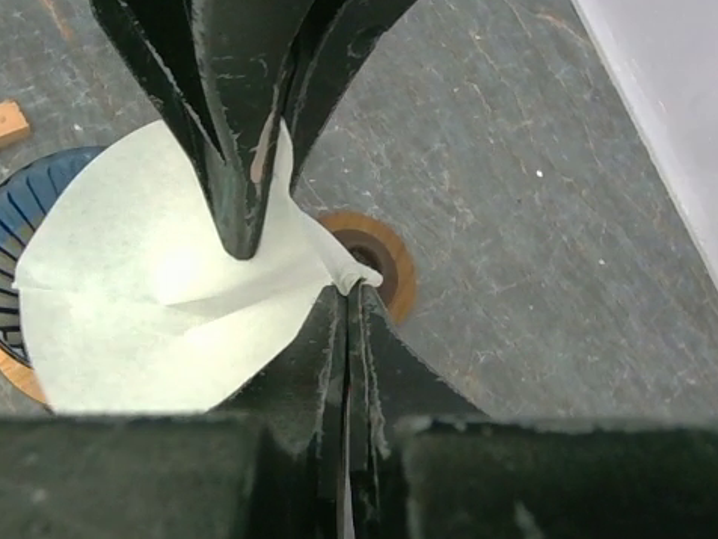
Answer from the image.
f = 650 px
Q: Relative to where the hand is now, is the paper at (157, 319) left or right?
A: Left
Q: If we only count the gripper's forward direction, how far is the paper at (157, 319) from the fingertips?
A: 1.5 cm
